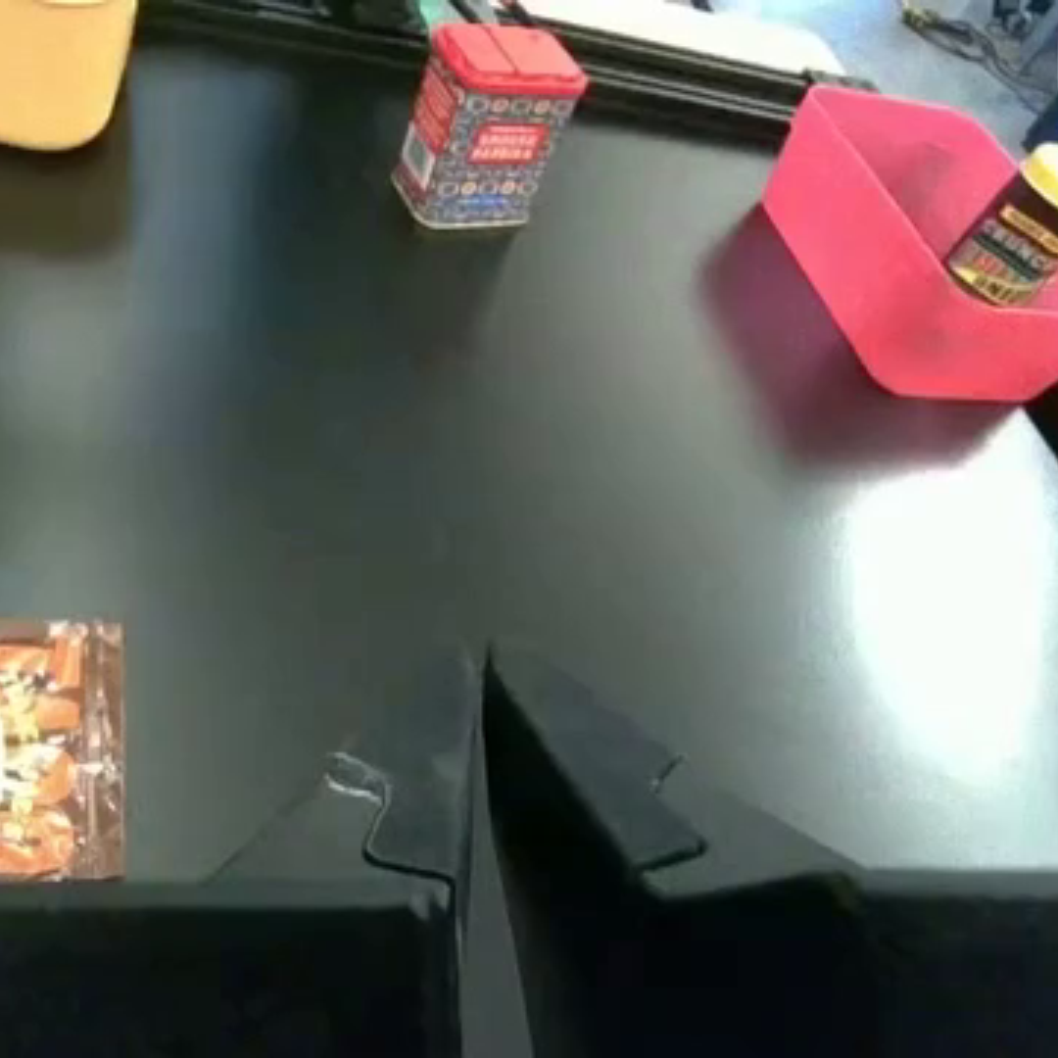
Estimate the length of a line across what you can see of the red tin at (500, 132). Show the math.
True size ≈ 6.8 cm
Opposite edges: (413, 109), (552, 147)
Apparent size = √((552 - 413)² + (147 - 109)²) = 144 px
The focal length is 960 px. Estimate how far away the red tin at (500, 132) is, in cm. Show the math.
Distance = focal length × true size / apparent size = 960 × 6.8 / 144 = 45.3 cm
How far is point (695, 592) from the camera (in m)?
0.37
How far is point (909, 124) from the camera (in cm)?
56.4
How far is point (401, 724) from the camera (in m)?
0.08
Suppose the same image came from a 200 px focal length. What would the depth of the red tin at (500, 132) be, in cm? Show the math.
Distance = focal length × true size / apparent size = 200 × 6.8 / 144 = 9.4 cm
